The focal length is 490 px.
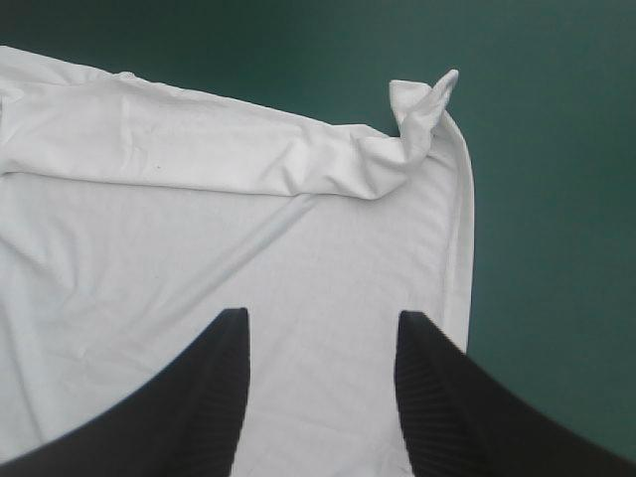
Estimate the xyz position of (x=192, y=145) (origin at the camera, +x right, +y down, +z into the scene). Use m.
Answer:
(-0.119, -0.067, 0.472)

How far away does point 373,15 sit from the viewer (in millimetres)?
487

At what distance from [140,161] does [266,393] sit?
245mm

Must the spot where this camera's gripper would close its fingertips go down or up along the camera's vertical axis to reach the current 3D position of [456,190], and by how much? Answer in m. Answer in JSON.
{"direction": "up", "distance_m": 0.054}

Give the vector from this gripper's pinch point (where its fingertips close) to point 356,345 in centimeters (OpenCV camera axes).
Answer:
(3.0, 7.2, 27.2)

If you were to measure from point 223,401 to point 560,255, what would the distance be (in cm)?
36.1

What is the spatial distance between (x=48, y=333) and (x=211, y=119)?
0.798 ft

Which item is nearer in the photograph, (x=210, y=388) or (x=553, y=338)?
(x=210, y=388)

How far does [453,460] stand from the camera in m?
0.077

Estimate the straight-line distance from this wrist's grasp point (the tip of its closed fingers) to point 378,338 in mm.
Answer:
283

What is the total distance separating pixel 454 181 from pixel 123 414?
0.383m

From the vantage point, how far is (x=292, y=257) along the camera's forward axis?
0.424 metres

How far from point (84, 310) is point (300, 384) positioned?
20.7 centimetres

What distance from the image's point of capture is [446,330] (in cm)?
38.6

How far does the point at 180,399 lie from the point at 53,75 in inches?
21.50

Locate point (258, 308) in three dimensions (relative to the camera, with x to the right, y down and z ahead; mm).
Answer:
(-49, 79, 414)

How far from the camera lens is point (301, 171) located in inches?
17.65

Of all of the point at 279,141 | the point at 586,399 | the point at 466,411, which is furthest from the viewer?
the point at 279,141

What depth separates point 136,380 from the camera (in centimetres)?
41.6

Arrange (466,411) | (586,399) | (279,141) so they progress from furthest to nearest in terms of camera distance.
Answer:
(279,141), (586,399), (466,411)

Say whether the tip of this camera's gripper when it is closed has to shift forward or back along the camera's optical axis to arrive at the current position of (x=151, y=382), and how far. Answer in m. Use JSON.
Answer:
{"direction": "back", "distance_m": 0.037}

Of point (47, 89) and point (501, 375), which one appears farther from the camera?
point (47, 89)

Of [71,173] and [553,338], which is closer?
[553,338]

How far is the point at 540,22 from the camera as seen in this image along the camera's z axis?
17.82 inches

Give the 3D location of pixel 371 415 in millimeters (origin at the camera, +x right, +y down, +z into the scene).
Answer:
(41, 153, 377)

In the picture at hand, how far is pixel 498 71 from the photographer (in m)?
0.446

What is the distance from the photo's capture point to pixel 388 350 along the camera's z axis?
1.277 feet
